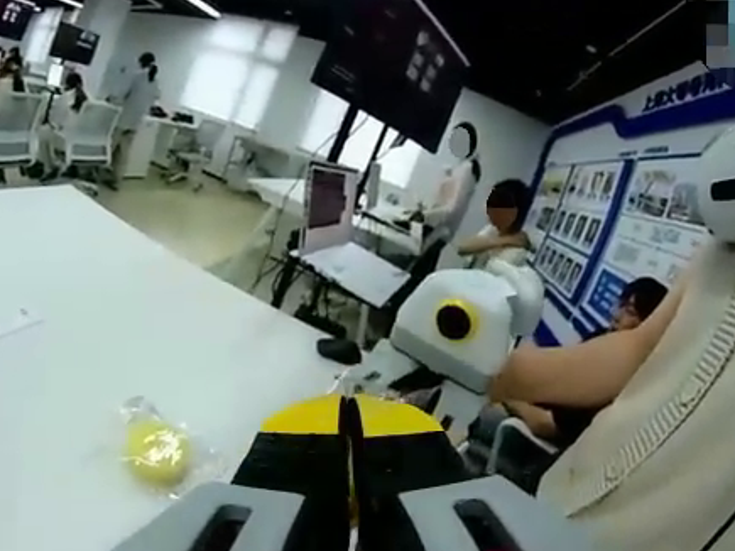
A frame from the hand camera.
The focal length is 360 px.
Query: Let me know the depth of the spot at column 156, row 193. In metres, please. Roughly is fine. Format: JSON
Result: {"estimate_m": 3.39}
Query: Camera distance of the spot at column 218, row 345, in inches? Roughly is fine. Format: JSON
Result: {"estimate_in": 24}
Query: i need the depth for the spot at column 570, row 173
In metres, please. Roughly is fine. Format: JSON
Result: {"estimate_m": 3.02}
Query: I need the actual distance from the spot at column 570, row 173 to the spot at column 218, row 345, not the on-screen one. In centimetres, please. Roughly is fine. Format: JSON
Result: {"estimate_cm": 350}
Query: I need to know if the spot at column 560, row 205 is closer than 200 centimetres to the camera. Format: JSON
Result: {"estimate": false}
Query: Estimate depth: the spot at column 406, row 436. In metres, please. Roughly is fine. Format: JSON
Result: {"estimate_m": 0.08}
